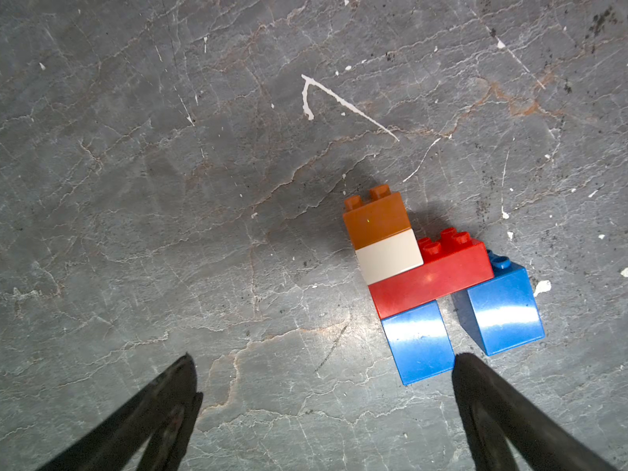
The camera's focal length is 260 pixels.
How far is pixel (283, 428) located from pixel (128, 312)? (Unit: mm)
131 millimetres.

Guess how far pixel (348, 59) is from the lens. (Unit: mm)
152 millimetres.

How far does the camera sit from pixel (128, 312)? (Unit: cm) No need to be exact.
19 centimetres.

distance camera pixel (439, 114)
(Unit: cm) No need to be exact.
15 centimetres.

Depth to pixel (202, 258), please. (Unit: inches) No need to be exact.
7 inches.

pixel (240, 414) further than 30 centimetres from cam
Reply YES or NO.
NO.

